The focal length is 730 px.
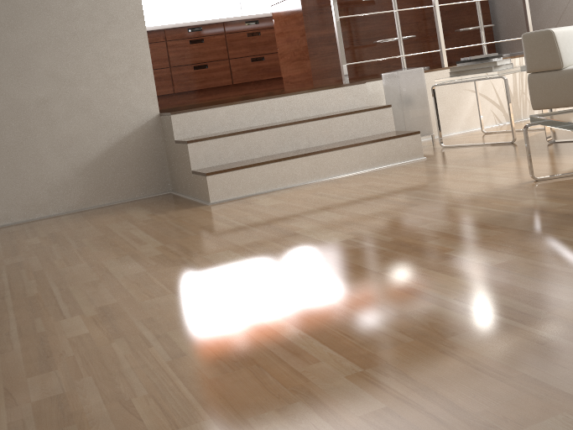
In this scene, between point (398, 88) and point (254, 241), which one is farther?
point (398, 88)

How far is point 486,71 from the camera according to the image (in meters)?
4.05

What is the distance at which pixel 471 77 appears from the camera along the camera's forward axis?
13.3ft

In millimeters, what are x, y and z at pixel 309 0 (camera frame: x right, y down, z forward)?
(192, -1721, 5757)

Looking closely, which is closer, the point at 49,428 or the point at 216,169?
the point at 49,428

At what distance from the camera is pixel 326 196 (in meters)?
3.21

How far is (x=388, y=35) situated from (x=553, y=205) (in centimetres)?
397

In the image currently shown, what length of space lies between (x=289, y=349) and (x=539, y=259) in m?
0.71

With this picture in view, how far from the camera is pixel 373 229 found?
7.99 feet

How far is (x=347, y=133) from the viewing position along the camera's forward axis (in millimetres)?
4023

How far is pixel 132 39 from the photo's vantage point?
4.00m

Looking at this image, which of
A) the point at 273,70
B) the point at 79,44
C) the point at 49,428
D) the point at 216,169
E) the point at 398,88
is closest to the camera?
the point at 49,428

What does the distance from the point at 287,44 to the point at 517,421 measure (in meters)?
5.35

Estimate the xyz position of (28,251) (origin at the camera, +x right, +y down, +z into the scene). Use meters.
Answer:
(-1.05, 0.14, 3.03)

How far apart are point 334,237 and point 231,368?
102cm

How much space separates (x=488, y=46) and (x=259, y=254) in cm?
483

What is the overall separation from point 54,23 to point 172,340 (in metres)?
2.72

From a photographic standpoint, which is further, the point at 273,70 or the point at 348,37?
the point at 273,70

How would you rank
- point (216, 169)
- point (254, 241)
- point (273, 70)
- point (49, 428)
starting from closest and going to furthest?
point (49, 428), point (254, 241), point (216, 169), point (273, 70)

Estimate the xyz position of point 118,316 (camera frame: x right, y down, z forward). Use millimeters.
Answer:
(-424, 251, 1915)

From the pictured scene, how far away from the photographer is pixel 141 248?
108 inches

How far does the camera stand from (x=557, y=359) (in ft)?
4.17

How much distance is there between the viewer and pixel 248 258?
2.31 meters
